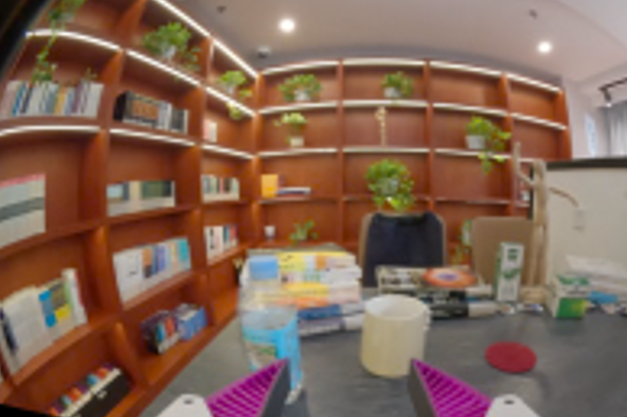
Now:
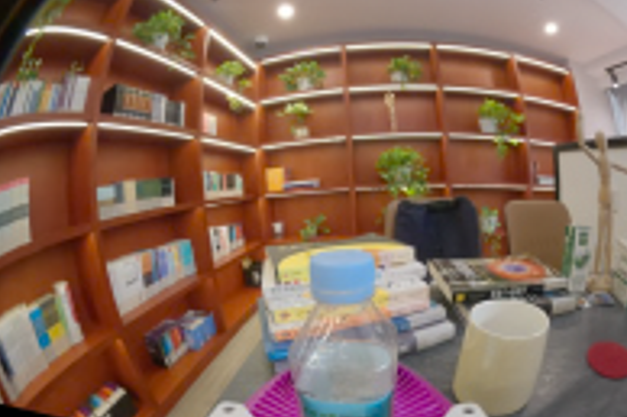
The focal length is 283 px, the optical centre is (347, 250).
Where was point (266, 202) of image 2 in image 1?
[260, 206]
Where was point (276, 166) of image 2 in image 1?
[271, 173]
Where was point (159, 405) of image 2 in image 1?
[150, 387]
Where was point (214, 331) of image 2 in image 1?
[205, 323]
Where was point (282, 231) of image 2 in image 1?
[273, 234]
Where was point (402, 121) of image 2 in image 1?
[392, 135]
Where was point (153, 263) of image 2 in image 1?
[153, 257]
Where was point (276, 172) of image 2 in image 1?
[270, 179]
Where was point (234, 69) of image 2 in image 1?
[235, 79]
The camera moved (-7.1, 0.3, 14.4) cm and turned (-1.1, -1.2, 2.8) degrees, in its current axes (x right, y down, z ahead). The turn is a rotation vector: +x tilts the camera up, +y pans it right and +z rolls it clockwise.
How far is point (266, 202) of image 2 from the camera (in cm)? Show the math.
Same point in image 1: (260, 206)
Lens distortion: small
Corrected for the turn = (260, 206) rotated by (1.1, 1.2, -2.8) degrees = (264, 205)
Shift in y = 205 - 202 = 3 px, too small to triangulate
Depth by eye ~ 251.1 cm
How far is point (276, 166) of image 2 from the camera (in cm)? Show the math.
Same point in image 1: (271, 173)
Lens distortion: small
Corrected for the turn = (271, 173) rotated by (1.1, 1.2, -2.8) degrees = (273, 171)
Shift in y = 171 - 166 = 5 px, too small to triangulate
Depth by eye ~ 249.9 cm
